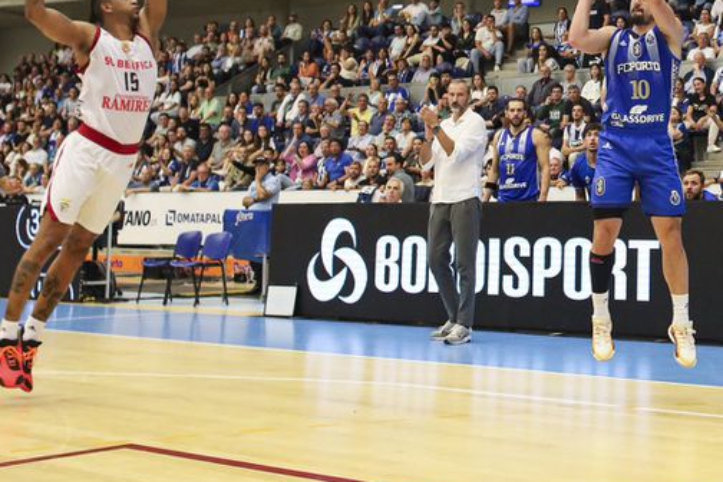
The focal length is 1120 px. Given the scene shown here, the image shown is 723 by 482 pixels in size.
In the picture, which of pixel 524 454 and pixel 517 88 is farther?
pixel 517 88

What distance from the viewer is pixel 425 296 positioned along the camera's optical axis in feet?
39.0

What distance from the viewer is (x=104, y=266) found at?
17787 mm

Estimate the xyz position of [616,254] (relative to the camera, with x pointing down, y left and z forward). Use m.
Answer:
(0.13, -2.41, 10.46)

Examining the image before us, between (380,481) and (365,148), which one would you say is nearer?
(380,481)

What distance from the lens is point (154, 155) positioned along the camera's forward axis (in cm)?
2526

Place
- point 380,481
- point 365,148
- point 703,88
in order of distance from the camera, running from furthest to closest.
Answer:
1. point 365,148
2. point 703,88
3. point 380,481

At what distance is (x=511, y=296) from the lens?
1138 cm

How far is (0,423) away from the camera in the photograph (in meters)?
5.82

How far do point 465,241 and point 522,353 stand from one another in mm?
1388

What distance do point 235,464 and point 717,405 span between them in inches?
120

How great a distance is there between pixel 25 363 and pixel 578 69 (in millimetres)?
14751

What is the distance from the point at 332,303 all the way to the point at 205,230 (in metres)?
7.09

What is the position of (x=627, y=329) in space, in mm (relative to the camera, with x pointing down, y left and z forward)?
(840, -2519, 10474)

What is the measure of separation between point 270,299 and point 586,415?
24.5ft

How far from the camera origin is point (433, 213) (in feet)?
34.5

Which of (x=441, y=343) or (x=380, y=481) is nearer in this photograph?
(x=380, y=481)

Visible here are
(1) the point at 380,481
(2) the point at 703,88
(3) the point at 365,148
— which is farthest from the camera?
(3) the point at 365,148

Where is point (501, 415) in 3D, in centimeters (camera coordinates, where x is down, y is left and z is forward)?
(94, -76, 607)

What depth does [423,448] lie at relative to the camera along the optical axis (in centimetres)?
510

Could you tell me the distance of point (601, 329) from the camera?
23.4 ft

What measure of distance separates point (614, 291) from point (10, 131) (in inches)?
945

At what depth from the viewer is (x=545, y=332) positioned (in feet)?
36.2
